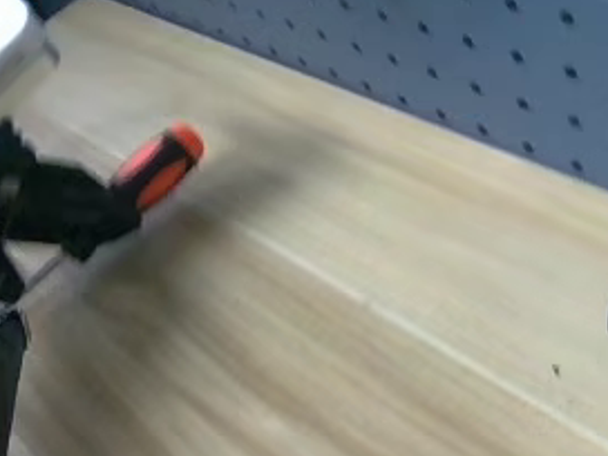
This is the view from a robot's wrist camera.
In terms of distance to the camera, between the spot at pixel (81, 103) and the spot at pixel (5, 271) the larger belongs to the spot at pixel (81, 103).
The photo places the spot at pixel (513, 184) at a depth of 39.2 cm.
The distance between the lens and the spot at pixel (372, 39) is 42.5 cm.
The spot at pixel (372, 39) lies at a distance from the spot at pixel (5, 271) of about 20.0 cm.
Measured in 3D, the distance from the spot at pixel (54, 361) to the spot at pixel (582, 182) is 24.2 cm.
